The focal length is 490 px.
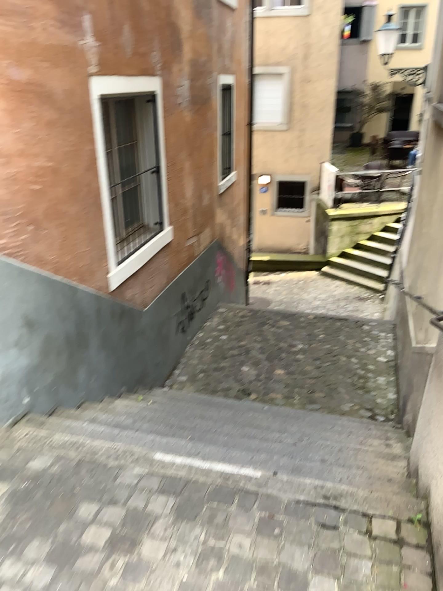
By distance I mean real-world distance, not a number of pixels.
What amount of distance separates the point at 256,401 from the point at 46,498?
2.94m

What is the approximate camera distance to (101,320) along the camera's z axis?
3711mm

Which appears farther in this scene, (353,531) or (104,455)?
(104,455)

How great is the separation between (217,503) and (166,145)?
3.58 m

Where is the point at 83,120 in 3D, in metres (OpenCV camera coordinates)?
(-0.89, -1.10, 3.20)

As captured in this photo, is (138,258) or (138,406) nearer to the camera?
(138,406)

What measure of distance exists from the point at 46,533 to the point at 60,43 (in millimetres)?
2562

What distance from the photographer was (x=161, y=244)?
4.91 m

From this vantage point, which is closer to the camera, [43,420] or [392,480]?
[392,480]

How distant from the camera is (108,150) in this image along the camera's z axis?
3609 mm

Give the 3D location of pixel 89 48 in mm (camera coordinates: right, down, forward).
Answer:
(-845, -1556, 3189)

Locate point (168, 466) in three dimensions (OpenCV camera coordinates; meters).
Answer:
(-0.24, 0.81, 2.25)

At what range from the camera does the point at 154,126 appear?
4480 mm

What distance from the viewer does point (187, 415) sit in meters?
3.60

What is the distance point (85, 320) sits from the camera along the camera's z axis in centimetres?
345

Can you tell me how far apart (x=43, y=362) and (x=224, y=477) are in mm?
1385

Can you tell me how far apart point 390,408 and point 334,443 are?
61.0 inches

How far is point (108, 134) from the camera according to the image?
3.59 meters

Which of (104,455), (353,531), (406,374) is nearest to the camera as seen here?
(353,531)

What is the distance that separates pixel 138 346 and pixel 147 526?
274cm

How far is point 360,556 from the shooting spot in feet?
5.71

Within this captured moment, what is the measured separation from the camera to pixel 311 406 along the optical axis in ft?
15.3

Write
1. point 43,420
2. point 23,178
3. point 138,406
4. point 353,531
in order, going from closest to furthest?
point 353,531
point 23,178
point 43,420
point 138,406
